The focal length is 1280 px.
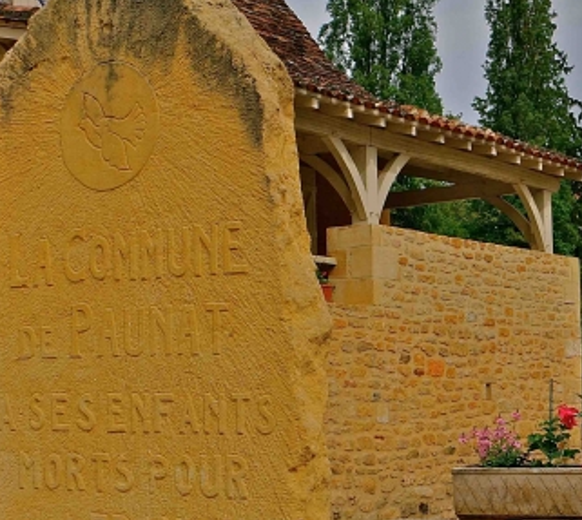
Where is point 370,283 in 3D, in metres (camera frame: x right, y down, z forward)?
(0.79, 0.24, 13.03)

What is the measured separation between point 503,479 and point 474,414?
406 inches

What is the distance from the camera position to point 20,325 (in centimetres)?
563

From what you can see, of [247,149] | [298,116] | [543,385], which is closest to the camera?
[247,149]

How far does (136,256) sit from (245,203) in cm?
57

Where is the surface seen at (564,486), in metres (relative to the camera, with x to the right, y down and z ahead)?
(0.93, 0.78, 4.49)

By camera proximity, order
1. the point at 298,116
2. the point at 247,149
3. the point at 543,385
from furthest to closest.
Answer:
the point at 543,385 > the point at 298,116 > the point at 247,149

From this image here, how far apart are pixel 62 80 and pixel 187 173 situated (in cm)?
82

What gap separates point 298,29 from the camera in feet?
58.1

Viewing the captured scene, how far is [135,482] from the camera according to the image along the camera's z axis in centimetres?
523

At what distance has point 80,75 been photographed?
5.54 metres

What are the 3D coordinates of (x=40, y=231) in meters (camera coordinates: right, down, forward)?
(-1.11, -0.13, 5.61)

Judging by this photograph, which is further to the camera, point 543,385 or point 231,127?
point 543,385

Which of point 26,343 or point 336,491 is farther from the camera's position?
point 336,491

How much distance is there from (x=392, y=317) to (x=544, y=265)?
345 centimetres

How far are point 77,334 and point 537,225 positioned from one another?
1153cm

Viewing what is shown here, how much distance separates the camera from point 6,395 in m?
5.60

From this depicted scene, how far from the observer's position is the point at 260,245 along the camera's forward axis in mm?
5061

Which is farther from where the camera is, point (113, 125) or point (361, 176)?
point (361, 176)

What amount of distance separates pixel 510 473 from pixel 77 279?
204 centimetres

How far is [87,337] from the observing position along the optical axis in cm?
545

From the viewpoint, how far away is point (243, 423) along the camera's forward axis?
5.00 m

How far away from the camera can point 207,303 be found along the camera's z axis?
5.15 metres
